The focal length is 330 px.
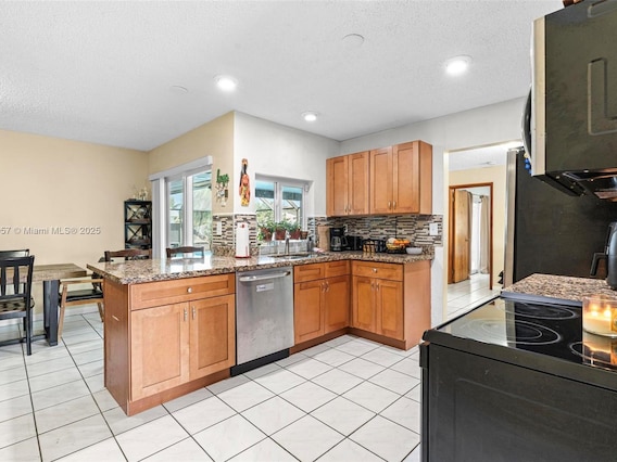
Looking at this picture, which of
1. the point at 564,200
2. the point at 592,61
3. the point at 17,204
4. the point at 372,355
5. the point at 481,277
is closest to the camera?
the point at 592,61

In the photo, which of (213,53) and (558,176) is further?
(213,53)

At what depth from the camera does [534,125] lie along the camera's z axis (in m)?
0.84

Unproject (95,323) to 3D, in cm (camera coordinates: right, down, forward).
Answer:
(-272, 118, 418)

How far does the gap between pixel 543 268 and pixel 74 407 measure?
3.30 m

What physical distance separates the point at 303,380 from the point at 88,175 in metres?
4.25

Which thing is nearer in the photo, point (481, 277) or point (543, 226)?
point (543, 226)

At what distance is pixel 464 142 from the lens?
347 centimetres

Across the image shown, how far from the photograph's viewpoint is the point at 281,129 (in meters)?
3.91

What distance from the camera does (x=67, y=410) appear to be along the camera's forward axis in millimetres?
2181

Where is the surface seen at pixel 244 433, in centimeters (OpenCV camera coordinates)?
(-38, 120, 195)

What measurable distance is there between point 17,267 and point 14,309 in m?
0.44

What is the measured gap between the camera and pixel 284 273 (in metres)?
3.01

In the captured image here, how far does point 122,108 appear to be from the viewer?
3.36 meters

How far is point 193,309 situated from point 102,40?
1905 millimetres

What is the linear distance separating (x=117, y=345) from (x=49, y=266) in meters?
2.55

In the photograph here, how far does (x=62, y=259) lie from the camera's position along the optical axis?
14.8ft

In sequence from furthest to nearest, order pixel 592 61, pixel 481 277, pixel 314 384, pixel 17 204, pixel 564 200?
pixel 481 277 > pixel 17 204 > pixel 314 384 > pixel 564 200 > pixel 592 61

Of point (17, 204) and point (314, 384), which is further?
point (17, 204)

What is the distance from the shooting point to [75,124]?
384 centimetres

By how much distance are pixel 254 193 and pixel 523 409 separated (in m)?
3.16

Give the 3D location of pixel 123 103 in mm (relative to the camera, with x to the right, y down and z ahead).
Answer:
(-1818, -1253, 3215)

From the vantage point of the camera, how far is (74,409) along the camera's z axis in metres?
2.20
